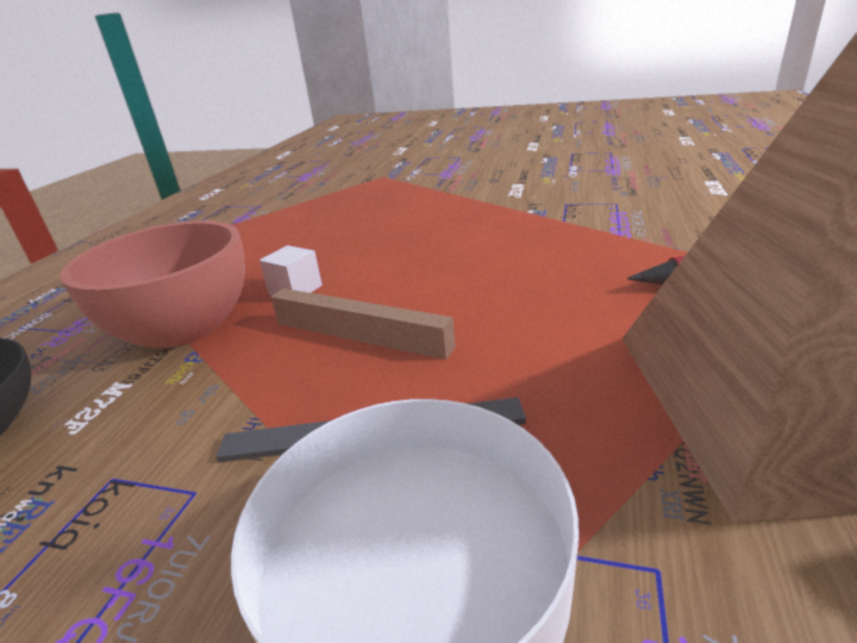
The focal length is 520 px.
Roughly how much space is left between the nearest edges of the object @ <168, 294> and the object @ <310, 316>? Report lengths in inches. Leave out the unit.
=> 0.8
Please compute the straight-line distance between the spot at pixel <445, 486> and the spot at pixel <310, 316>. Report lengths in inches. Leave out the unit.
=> 5.8
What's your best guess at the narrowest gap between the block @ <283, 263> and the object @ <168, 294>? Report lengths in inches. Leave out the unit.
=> 0.5
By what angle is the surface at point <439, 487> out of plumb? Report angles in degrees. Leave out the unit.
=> 90
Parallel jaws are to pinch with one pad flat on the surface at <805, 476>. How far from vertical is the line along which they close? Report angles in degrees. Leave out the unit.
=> 90
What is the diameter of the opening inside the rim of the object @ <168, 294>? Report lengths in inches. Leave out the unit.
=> 3.4
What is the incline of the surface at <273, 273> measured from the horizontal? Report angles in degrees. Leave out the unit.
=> 90
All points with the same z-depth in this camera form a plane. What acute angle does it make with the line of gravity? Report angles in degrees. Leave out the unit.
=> 31
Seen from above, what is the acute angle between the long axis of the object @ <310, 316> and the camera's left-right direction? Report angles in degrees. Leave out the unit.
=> 27
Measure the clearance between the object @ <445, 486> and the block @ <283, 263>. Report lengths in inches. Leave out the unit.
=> 6.4
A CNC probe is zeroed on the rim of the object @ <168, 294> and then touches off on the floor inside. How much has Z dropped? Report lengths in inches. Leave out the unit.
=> 1.9
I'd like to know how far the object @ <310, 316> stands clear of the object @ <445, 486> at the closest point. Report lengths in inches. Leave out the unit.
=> 2.6
